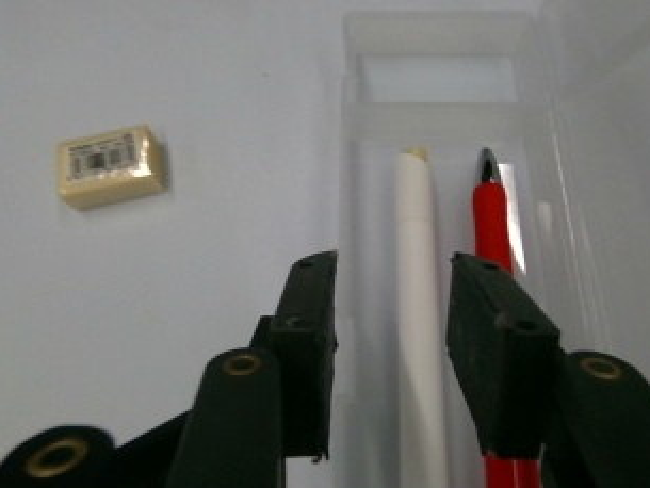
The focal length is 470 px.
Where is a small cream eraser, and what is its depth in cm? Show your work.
Location: (109, 171)
Opposite edges: (101, 135), (115, 202)
Apparent size = sqrt((115 - 101)^2 + (202 - 135)^2) = 68 px
Actual size ≈ 2.4 cm
Depth = focal length * actual size / apparent size = 470 * 2.4 / 68 = 16.6 cm
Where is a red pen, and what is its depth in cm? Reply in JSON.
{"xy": [512, 474], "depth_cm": 12.6}
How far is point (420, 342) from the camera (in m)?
0.147
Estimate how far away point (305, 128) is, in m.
0.179
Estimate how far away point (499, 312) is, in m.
0.076
